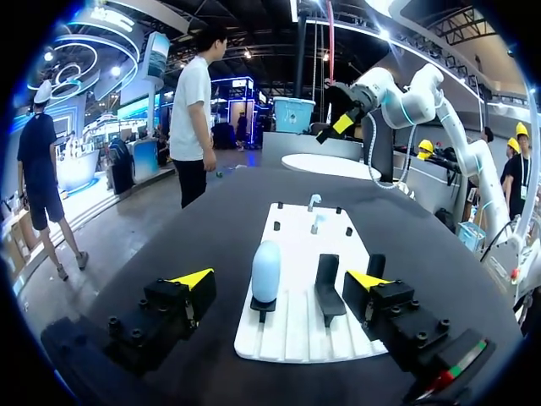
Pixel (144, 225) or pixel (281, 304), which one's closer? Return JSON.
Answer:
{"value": "pixel (281, 304)"}
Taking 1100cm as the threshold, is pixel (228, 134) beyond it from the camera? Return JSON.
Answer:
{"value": false}
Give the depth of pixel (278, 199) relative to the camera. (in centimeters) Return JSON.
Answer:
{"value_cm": 42.0}
